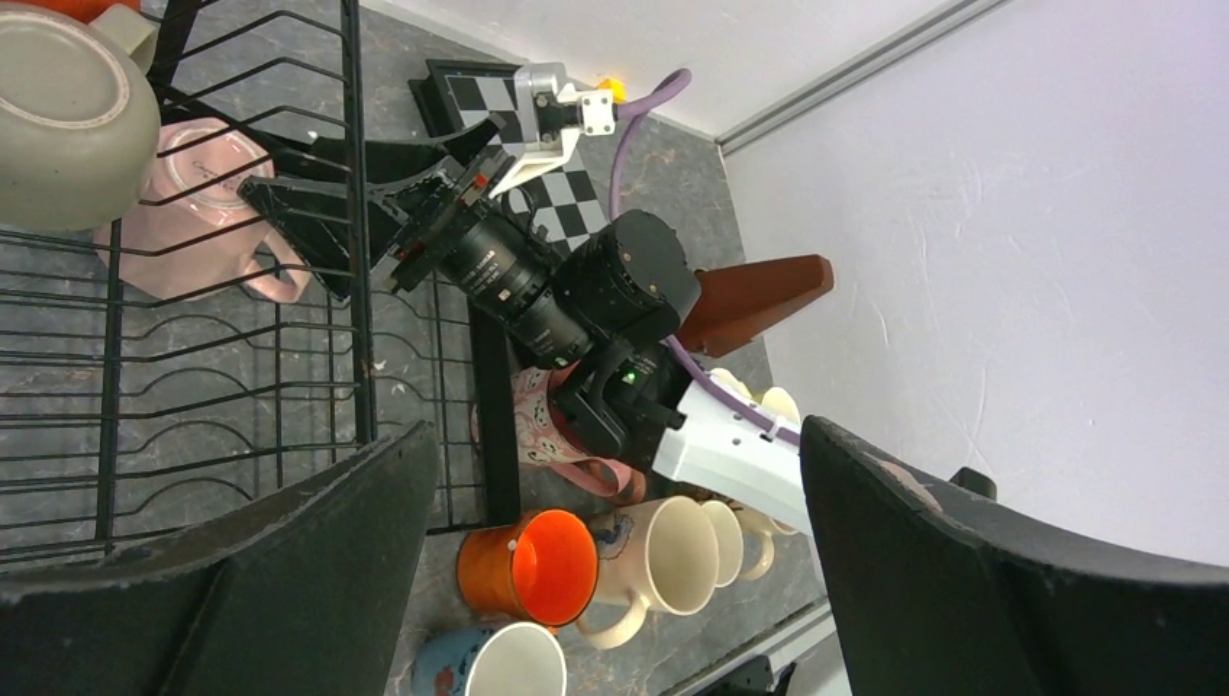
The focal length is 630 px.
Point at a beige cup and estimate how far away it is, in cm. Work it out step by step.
Pixel: (638, 544)
Opposite edges: (618, 511), (659, 610)
Size in the image = √((659 − 618)² + (610 − 511)²) = 107 px
True size ≈ 8.4 cm
Distance = focal length × true size ÷ size in the image = 630 × 8.4 ÷ 107 = 49.5 cm
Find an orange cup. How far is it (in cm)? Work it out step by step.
Pixel: (552, 573)
Opposite edges: (457, 568), (596, 568)
Size in the image = 596 − 457 = 139 px
True size ≈ 11.2 cm
Distance = focal length × true size ÷ size in the image = 630 × 11.2 ÷ 139 = 50.8 cm
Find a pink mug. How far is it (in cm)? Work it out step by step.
Pixel: (599, 474)
Opposite edges: (518, 375), (600, 496)
Size in the image = √((600 − 518)² + (496 − 375)²) = 146 px
True size ≈ 13.0 cm
Distance = focal length × true size ÷ size in the image = 630 × 13.0 ÷ 146 = 56.1 cm
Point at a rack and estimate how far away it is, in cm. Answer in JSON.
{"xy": [186, 399], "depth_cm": 39.9}
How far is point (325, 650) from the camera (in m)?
0.092
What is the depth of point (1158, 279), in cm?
66.7
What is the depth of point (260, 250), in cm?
44.5
